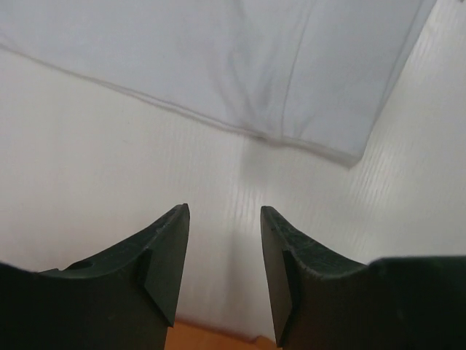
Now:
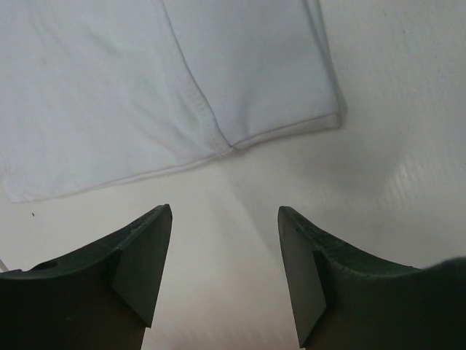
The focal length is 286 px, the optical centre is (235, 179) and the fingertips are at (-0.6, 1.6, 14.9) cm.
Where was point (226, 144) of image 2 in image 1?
[280, 133]
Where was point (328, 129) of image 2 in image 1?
[343, 164]
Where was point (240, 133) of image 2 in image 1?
[295, 132]
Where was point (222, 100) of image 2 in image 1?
[300, 104]
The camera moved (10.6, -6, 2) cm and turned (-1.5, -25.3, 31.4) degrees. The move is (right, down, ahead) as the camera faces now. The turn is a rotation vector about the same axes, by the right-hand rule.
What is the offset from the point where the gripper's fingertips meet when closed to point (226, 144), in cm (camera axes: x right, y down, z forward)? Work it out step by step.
Match in image 1: (280, 133)
Lens distortion: small
Corrected for the turn = (280, 133) rotated by (1.5, 25.3, -31.4) degrees = (381, 60)
Disparity in x = 381 - 226 = 155 px
Pixels from centre = 381 - 235 = 146 px
Depth = (focal length × move right - pixels from centre × move ahead) / disparity = (286 × 10.6 - 146 × 2) / 155 = (3031.6 - 292) / 155 = 2739.6 / 155 = 17.7 cm
Right of the camera = (x - centre x) × depth / focal length = (226 - 235) × 17.7 / 286 = -0.6 cm
Down from the camera = (y - centre y) × depth / focal length = (144 - 179) × 17.7 / 286 = -2.2 cm
Offset = (right, down, depth) - fingertips = (-0.6, -2.2, 17.7) - (-0.6, 1.6, 14.9) = (0.0, -3.8, 2.8) cm
Is that point where the fingertips would close? no
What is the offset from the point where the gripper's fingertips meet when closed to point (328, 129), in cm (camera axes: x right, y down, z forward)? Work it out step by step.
Match in image 1: (343, 164)
Lens distortion: small
Corrected for the turn = (343, 164) rotated by (1.5, 25.3, -31.4) degrees = (485, 38)
Disparity in x = 485 - 328 = 157 px
Pixels from centre = 485 - 235 = 250 px
Depth = (focal length × move right - pixels from centre × move ahead) / disparity = (286 × 10.6 - 250 × 2) / 157 = (3031.6 - 500) / 157 = 2531.6 / 157 = 16.1 cm
Right of the camera = (x - centre x) × depth / focal length = (328 - 235) × 16.1 / 286 = 5.2 cm
Down from the camera = (y - centre y) × depth / focal length = (129 - 179) × 16.1 / 286 = -2.8 cm
Offset = (right, down, depth) - fingertips = (5.2, -2.8, 16.1) - (-0.6, 1.6, 14.9) = (5.8, -4.4, 1.2) cm
Is that point where the fingertips would close? no
